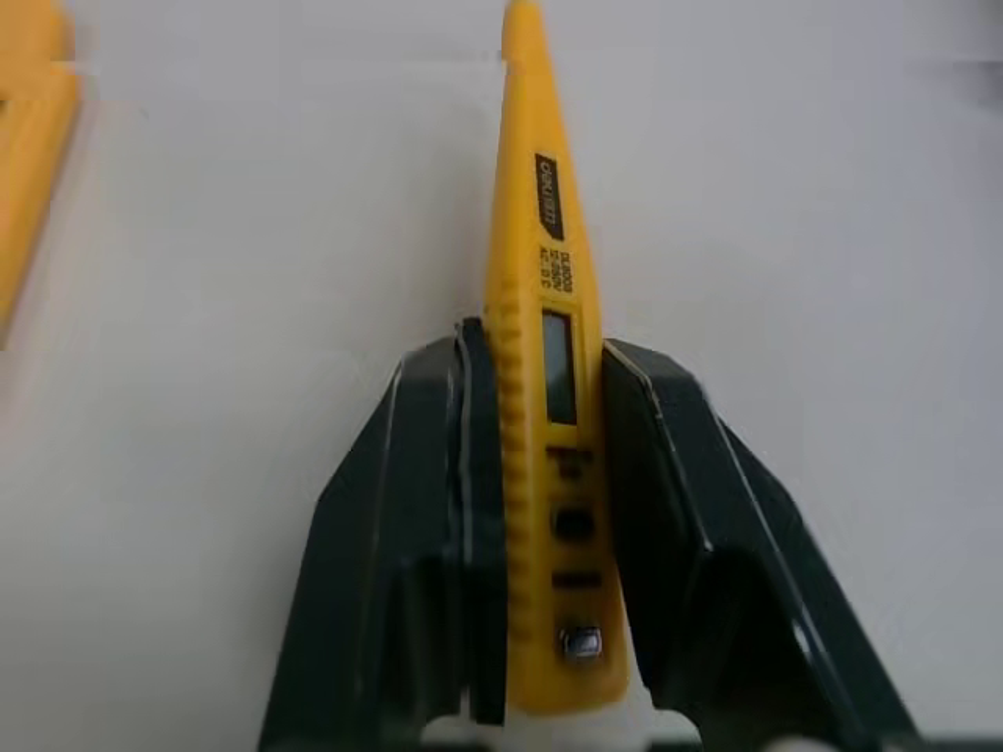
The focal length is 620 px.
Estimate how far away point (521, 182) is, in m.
0.095
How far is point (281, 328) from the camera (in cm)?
11.2
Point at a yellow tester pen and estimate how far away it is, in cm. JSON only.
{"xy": [541, 312], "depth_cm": 8.5}
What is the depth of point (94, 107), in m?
0.133
